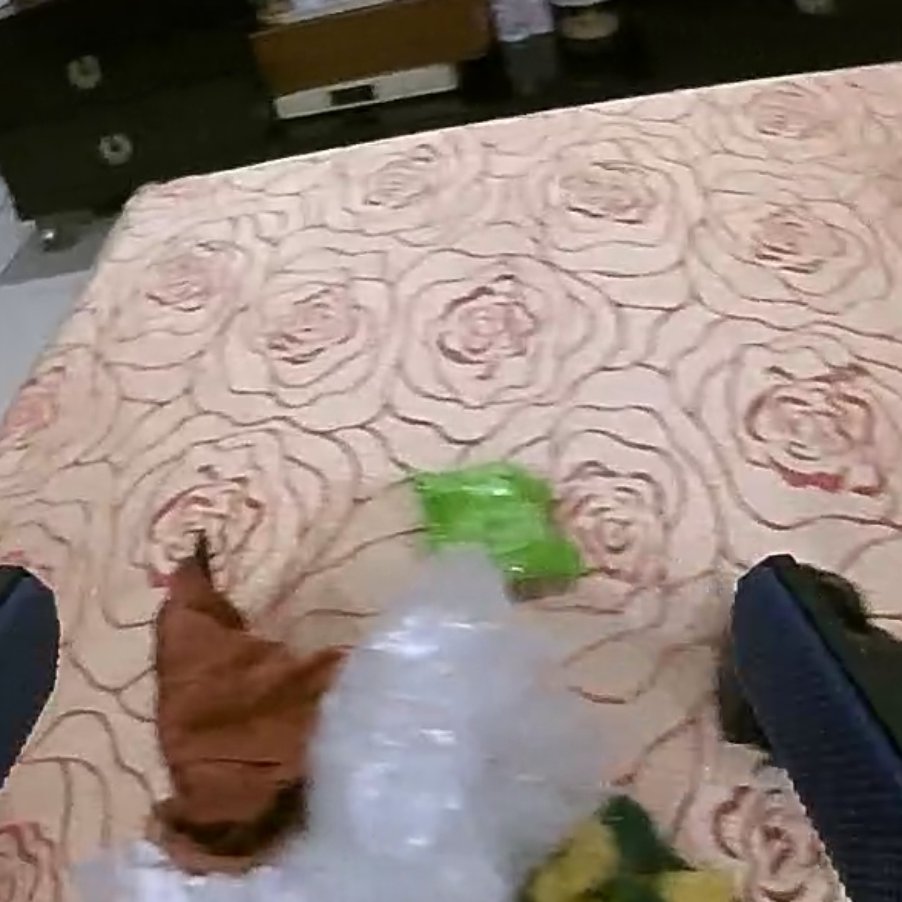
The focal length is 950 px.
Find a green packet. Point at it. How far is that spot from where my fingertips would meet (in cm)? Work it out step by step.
Where the fingertips would meet: at (403, 590), depth ≈ 12.9 cm
Green packet: at (500, 505), depth ≈ 34.0 cm
Forward = object depth − fingertip depth = 34.0 − 12.9 = 21.1 cm
Right of the fingertips ≈ 3.7 cm
Down from the fingertips ≈ 2.7 cm
Total distance = √(forward² + right² + down²) = √(21.1² + 3.7² + 2.7²) = 21.6 cm
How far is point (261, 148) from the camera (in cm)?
149.7
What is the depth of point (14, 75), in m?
1.423
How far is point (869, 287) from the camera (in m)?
0.414
